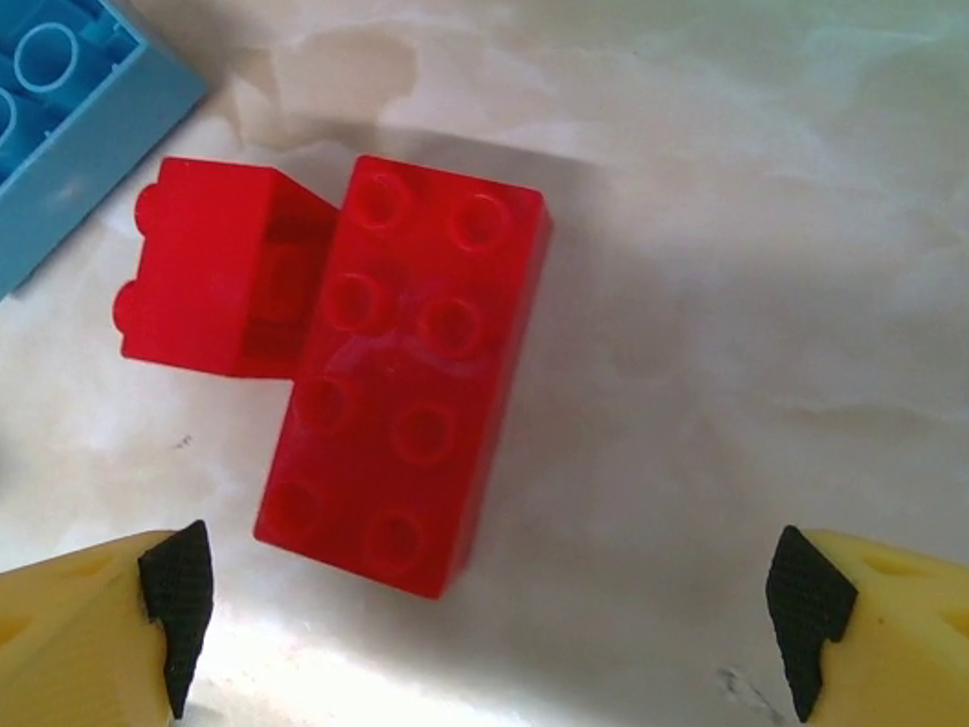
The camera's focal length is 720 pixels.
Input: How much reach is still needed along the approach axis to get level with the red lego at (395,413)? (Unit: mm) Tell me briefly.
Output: Roughly 22 millimeters ahead of the tips.
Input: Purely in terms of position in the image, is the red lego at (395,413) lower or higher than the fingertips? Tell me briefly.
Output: In the image, the red lego at (395,413) appears higher than the fingertips.
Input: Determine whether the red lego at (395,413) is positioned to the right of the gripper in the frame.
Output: no
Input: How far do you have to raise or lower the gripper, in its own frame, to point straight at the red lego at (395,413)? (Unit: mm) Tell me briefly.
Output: You need 9 millimeters up.
